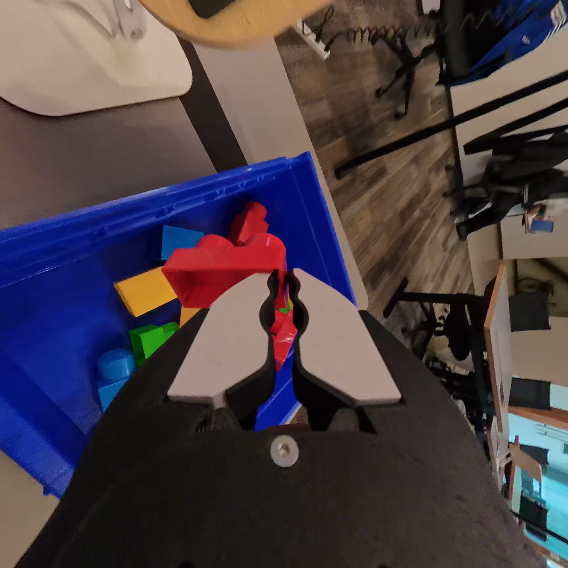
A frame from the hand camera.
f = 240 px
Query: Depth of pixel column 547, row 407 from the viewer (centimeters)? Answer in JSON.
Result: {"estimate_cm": 254.5}
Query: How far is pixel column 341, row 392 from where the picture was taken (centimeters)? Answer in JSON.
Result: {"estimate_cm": 6.6}
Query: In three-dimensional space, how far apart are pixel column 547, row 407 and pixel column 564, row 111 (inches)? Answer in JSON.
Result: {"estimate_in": 126.0}
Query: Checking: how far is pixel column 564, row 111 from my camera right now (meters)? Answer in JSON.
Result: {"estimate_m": 2.589}
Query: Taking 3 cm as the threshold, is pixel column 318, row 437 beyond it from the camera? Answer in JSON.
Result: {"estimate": true}
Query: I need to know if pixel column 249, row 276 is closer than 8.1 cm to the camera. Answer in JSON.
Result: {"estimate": false}
